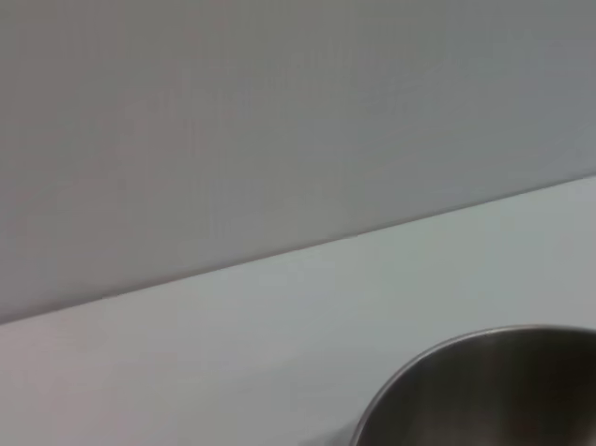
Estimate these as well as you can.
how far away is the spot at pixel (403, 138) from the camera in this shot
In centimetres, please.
It's about 47.2 cm away.
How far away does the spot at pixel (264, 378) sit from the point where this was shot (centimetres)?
Somewhere near 41.2 cm.
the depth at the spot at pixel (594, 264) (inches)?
I'd estimate 19.0 in.
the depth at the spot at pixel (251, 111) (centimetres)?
Maybe 39.6 cm.
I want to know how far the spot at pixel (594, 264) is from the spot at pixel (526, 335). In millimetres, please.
Just about 216 mm.
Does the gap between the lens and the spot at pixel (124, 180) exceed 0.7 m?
nope
